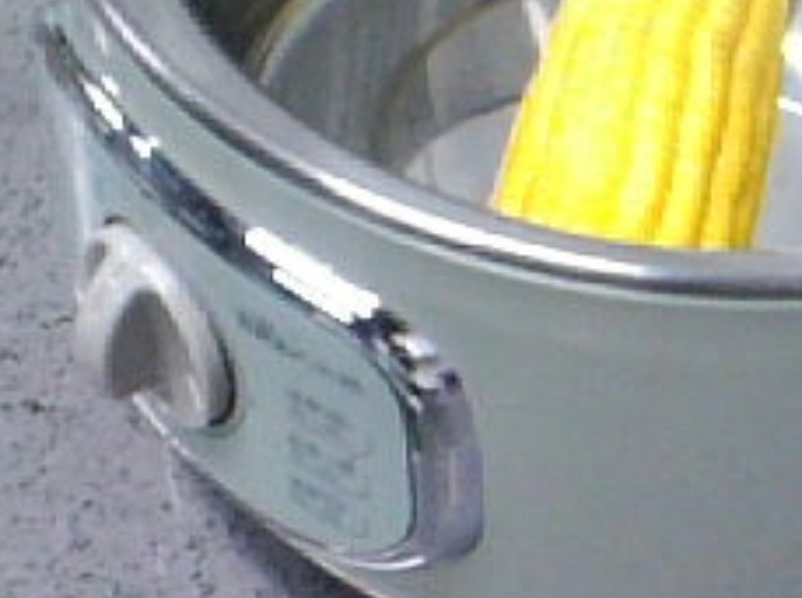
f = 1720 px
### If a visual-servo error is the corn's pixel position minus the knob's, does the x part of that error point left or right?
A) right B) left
A

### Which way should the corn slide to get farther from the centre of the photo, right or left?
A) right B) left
A

